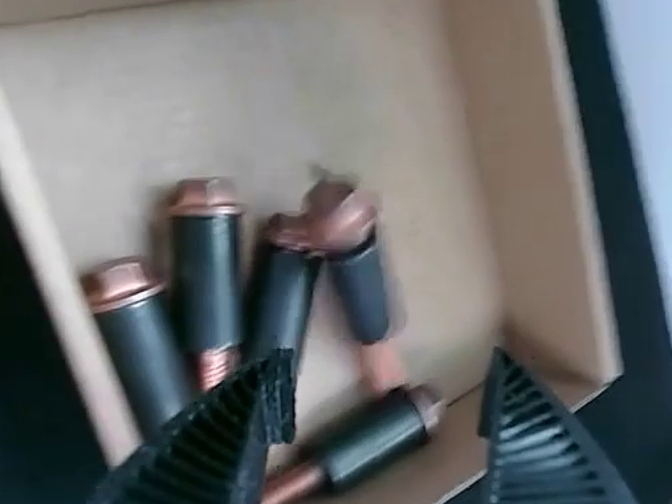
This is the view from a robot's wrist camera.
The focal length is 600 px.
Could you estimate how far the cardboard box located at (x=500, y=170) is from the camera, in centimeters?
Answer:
23.5
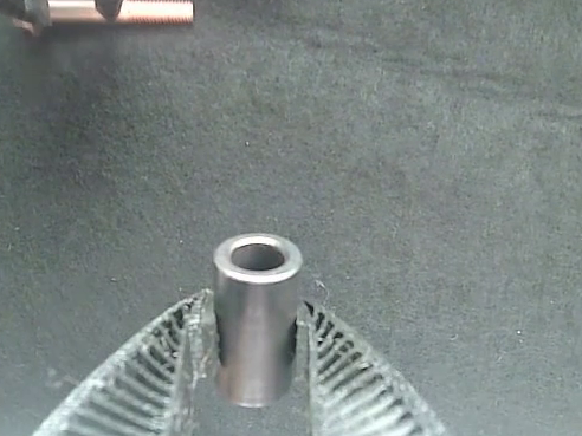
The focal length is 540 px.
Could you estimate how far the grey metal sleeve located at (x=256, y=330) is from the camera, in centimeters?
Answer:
11.9
